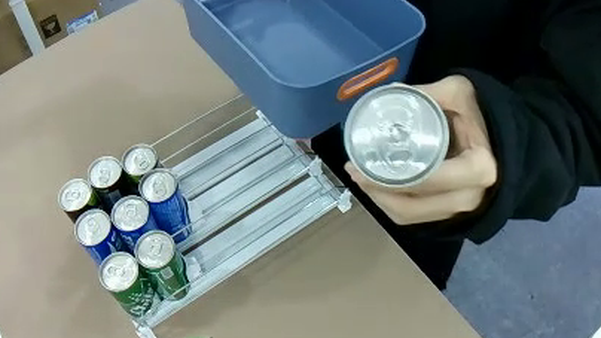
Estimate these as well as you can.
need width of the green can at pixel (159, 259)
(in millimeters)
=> 47 mm
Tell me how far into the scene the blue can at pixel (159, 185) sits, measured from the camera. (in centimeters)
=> 68.0 cm
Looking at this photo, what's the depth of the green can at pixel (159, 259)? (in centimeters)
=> 63.1 cm
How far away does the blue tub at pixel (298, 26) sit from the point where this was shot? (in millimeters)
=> 677 mm
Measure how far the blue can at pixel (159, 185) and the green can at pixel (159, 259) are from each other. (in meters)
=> 0.108 m
